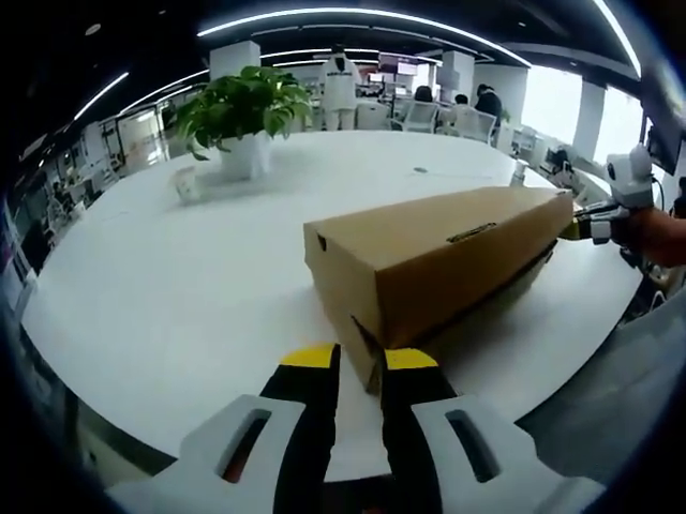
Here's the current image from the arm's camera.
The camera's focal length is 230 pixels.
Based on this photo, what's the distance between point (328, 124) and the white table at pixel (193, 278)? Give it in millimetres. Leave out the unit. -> 2833
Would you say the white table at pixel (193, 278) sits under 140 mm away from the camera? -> Nope.
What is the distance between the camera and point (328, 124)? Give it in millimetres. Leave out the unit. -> 2596
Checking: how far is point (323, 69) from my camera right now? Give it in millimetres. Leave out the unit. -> 2107
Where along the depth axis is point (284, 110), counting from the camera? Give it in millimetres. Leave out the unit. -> 509
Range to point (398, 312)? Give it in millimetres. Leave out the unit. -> 103
